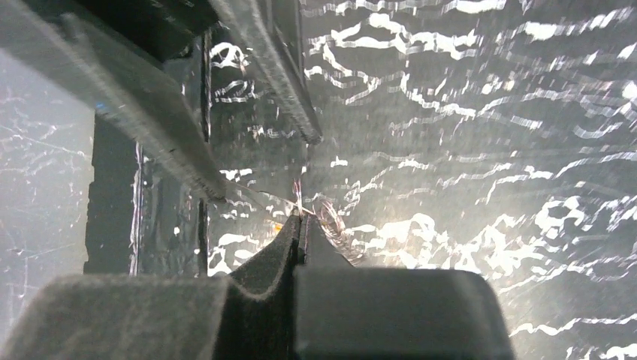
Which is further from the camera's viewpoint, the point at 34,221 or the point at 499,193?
the point at 34,221

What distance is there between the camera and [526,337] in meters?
0.277

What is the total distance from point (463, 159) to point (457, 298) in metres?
0.305

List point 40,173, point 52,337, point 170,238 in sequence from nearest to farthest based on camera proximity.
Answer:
point 52,337 < point 170,238 < point 40,173

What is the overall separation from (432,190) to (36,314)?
306 mm

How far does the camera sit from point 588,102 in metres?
0.308

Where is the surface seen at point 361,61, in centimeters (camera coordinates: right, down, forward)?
(4.4, -12.5, 33.5)

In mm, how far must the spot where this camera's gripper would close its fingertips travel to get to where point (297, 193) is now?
168

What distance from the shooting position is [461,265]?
292 millimetres

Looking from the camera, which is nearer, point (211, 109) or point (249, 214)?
point (249, 214)

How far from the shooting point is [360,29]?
0.342 m

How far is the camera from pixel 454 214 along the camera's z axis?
0.300 m

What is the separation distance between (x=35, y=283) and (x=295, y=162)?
0.945ft

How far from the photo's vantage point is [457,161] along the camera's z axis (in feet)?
1.013

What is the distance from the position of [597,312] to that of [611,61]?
0.775 ft

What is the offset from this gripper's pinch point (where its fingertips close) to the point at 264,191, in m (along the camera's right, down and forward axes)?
(-0.046, -0.009, 0.171)

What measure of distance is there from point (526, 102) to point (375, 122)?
14.8 cm

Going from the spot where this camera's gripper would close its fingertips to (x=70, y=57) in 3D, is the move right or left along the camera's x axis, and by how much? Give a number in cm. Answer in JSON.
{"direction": "left", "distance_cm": 6.6}

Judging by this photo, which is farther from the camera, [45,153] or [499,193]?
[45,153]

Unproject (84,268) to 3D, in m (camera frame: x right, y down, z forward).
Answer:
(-0.234, 0.085, 0.321)

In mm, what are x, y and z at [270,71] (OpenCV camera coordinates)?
(-15, -35, 101)

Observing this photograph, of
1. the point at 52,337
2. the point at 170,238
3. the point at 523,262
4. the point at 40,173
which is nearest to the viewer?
the point at 52,337

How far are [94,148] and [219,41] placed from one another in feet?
0.578

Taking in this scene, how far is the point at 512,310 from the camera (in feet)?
0.924

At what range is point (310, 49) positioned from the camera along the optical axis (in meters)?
0.343

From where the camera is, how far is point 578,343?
27.3 centimetres

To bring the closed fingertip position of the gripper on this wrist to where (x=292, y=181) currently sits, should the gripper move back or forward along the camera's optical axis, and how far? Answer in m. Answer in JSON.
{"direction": "forward", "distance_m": 0.170}
